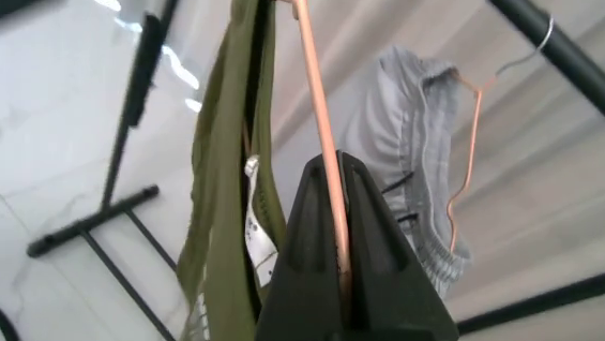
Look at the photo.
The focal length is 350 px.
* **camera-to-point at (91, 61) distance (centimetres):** 137.8
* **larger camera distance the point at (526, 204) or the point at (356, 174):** point at (526, 204)
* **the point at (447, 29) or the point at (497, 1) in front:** point at (497, 1)
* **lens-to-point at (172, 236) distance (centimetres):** 115.8
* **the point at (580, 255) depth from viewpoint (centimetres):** 98.6
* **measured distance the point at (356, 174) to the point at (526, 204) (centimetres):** 110.2
